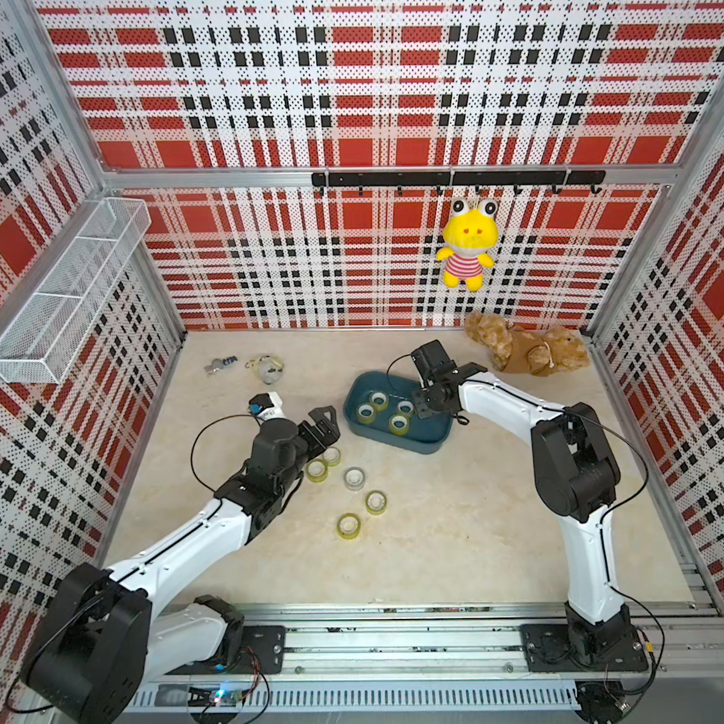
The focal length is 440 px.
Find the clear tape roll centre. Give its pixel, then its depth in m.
(354, 478), 0.953 m
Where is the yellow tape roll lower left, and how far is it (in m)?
(348, 527), 0.890 m
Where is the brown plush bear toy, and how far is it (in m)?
(511, 350), 1.079 m
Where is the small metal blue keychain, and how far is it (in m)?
(217, 365), 1.145 m
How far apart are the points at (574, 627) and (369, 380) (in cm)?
61.9
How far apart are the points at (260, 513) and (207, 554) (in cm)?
9.9
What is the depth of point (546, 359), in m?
1.029
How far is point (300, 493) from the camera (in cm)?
74.1
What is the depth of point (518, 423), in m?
0.626
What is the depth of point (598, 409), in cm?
57.9
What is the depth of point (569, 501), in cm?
55.3
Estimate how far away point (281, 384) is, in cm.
111.5
